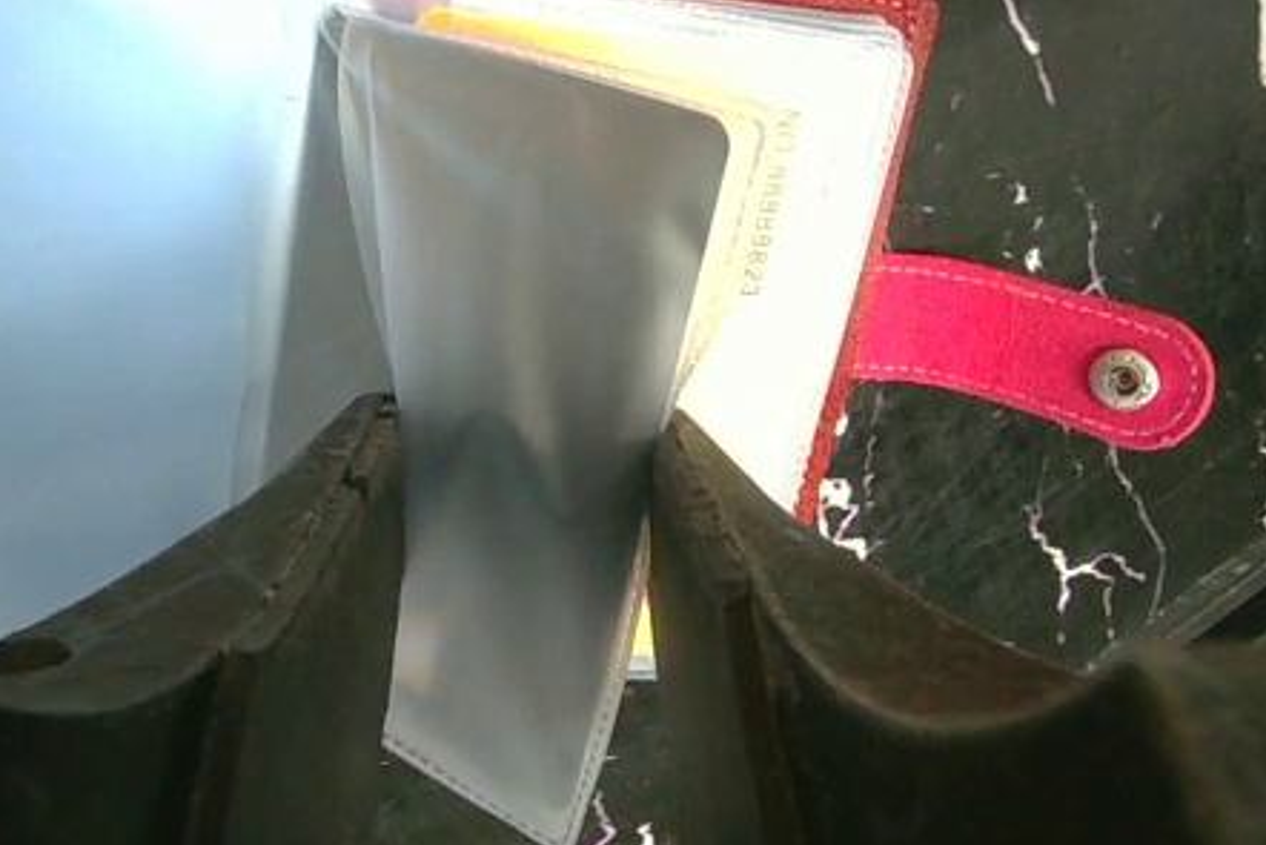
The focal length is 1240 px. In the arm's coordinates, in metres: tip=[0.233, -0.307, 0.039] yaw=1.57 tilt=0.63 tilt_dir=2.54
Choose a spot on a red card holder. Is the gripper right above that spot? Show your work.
Red card holder: pixel (978, 330)
Spot straight below the gripper: (519, 431)
Gap right in the image: about 0.091 m
Gap up in the image: about -0.011 m, ignoring height (the point only appears above the landing spot because of the viewpoint)
Image right, in the arm's axes = (cos(yaw), sin(yaw)) = (cos(1.57), sin(1.57)) = (0.001, 1.000)
Image up, in the arm's axes = (-sin(yaw), cos(yaw)) = (-1.000, 0.001)
Move = gap right * image right + gap up * image up = 0.091 * (0.001, 1.000) + (-0.011) * (-1.000, 0.001) = (0.011, 0.091) m
Target = tip + move = (0.233, -0.307) + (0.011, 0.091) = (0.244, -0.216) m
Distance to move = sqrt(0.011^2 + 0.091^2) = 0.092 m
Lined up (within 0.02 m)? 0.092 >= 0.02, so no
